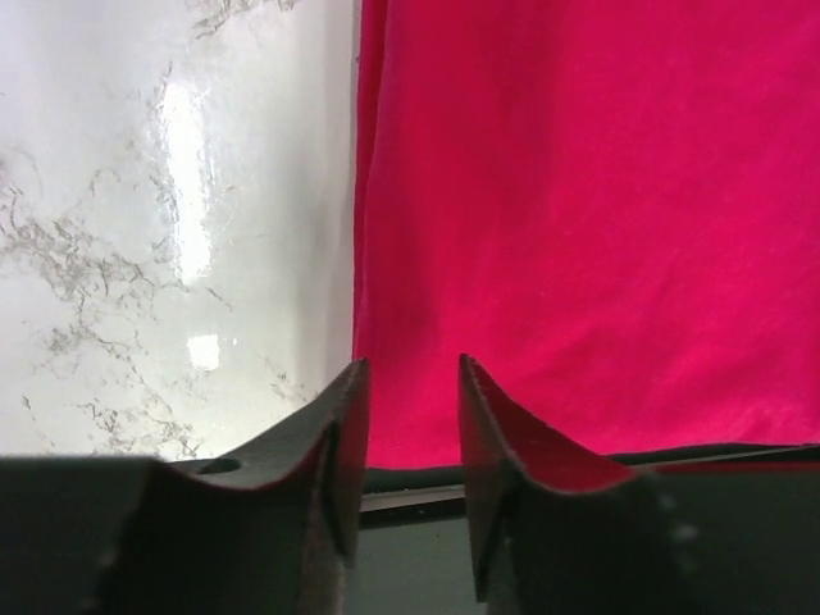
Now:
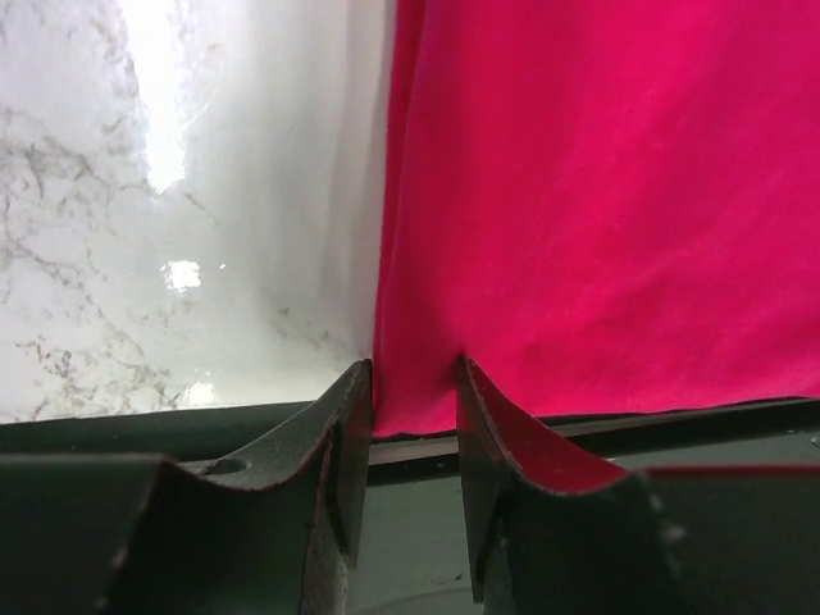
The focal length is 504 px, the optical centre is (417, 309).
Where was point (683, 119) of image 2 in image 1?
[589, 219]
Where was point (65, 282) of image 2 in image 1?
[118, 356]
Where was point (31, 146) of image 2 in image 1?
[103, 260]
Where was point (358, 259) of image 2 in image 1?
[340, 334]
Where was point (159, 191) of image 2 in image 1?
[189, 287]
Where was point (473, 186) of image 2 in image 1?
[426, 276]
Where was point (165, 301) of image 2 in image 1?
[191, 370]
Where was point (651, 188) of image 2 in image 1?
[572, 272]
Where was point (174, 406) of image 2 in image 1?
[194, 456]
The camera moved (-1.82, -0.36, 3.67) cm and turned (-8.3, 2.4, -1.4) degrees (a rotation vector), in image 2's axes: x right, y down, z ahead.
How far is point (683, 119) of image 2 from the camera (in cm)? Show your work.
Match in image 1: (589, 219)
Lens distortion: small
Corrected for the turn = (589, 219) rotated by (8.3, -2.4, 1.4) degrees = (575, 147)
Parallax in x = 575 - 683 = -108 px
Pixels from centre = 575 - 417 = 158 px
Depth = (focal length * move right - pixels from centre * move ahead) / parallax = (504 * (-1.82) - 158 * 3.67) / (-108) = (-917.28 - 579.86) / (-108) = -1497.14 / (-108) = 13.9 cm
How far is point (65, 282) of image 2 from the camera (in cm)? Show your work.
Match in image 1: (118, 356)
Lens distortion: small
Corrected for the turn = (118, 356) rotated by (8.3, -2.4, 1.4) degrees = (89, 275)
Parallax in x = 89 - 65 = 24 px
Pixels from centre = 89 - 417 = -328 px
Depth = (focal length * move right - pixels from centre * move ahead) / parallax = (504 * (-1.82) - (-328) * 3.67) / 24 = (-917.28 - (-1203.76)) / 24 = 286.48 / 24 = 11.9 cm
